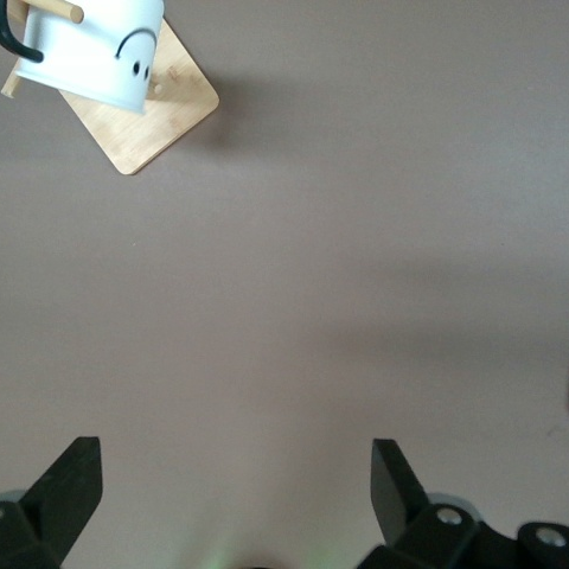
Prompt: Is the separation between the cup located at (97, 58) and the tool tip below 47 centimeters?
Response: Yes

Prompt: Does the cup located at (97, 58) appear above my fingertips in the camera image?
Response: Yes

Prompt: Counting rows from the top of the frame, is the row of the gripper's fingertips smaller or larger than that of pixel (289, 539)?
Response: Smaller

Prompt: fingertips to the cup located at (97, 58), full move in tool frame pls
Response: Left: 9.9 centimeters, up: 20.0 centimeters and forward: 14.9 centimeters

